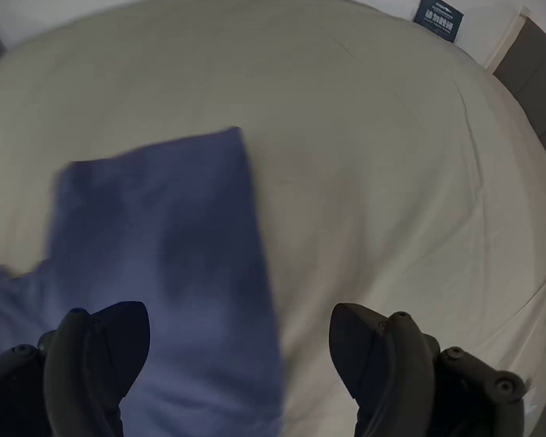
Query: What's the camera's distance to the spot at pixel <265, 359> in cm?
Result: approx. 11.6 cm
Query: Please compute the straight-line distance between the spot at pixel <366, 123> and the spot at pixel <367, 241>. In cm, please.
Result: approx. 10.7 cm
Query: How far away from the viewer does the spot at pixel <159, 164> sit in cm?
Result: approx. 13.7 cm
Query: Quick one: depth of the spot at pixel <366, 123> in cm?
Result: approx. 18.0 cm
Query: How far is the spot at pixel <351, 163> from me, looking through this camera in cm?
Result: approx. 16.4 cm
